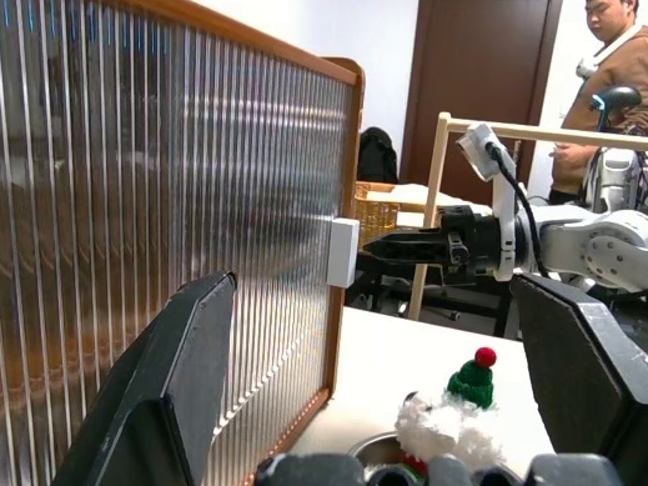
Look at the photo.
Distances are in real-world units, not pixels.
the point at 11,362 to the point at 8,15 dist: 0.104 m
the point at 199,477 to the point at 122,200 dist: 0.141 m
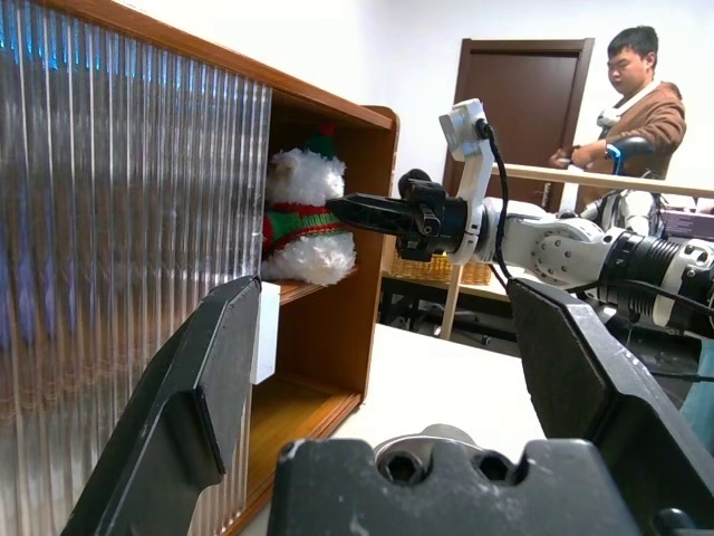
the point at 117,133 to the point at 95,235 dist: 0.044 m
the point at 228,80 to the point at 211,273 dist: 0.107 m
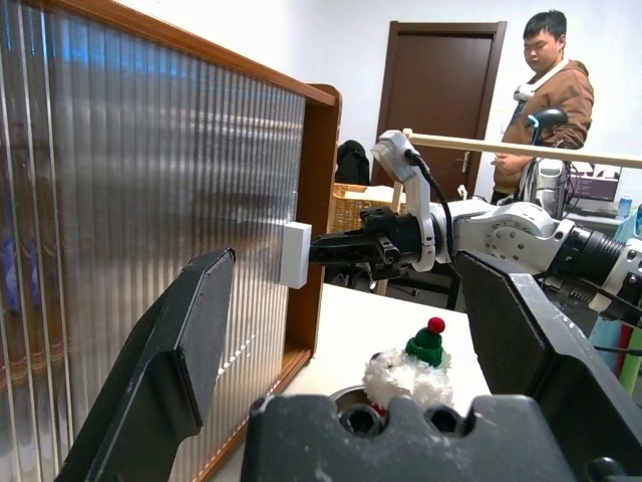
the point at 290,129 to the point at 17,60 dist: 0.216 m
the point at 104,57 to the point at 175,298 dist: 0.138 m
